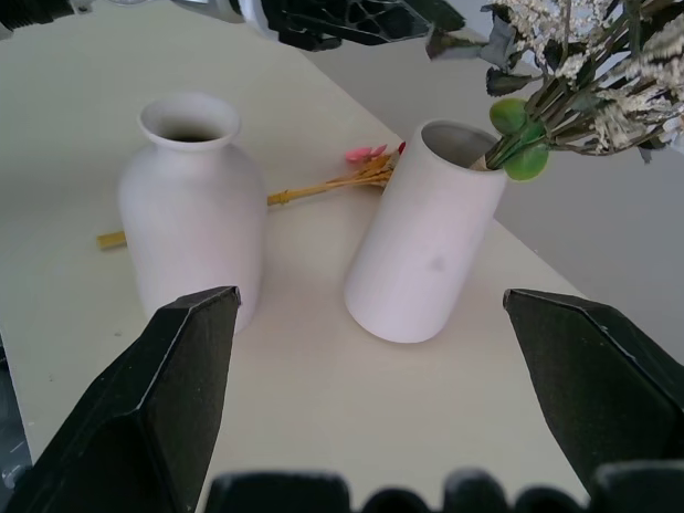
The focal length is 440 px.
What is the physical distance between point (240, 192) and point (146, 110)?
0.191ft

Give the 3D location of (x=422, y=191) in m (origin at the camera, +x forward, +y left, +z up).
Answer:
(0.243, -0.045, 0.036)

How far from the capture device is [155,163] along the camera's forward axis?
8.11 inches

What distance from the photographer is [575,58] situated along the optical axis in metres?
0.152

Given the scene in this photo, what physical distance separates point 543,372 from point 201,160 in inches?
6.65

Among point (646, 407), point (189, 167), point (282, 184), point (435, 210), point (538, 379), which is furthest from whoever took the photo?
point (282, 184)

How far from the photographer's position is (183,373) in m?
0.069

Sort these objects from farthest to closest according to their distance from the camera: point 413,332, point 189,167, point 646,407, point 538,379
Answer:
point 413,332, point 189,167, point 538,379, point 646,407

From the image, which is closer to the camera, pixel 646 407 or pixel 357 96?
pixel 646 407

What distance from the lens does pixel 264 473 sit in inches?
2.05

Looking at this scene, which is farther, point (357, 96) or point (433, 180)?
point (357, 96)

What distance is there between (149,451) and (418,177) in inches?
8.19

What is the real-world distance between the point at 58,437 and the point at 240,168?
7.11 inches

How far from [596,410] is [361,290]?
22.9cm

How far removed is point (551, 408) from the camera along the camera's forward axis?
85 millimetres

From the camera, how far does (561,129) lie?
0.592 feet

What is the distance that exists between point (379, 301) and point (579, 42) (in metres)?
0.182

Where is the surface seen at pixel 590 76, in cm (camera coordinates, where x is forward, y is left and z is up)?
(15.8, -9.0, 6.5)

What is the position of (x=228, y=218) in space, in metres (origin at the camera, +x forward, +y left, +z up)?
(0.218, 0.057, 0.019)

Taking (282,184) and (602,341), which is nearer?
(602,341)

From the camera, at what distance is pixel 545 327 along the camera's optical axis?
0.087 m

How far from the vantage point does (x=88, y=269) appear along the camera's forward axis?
29.9cm

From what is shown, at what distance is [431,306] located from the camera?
287mm
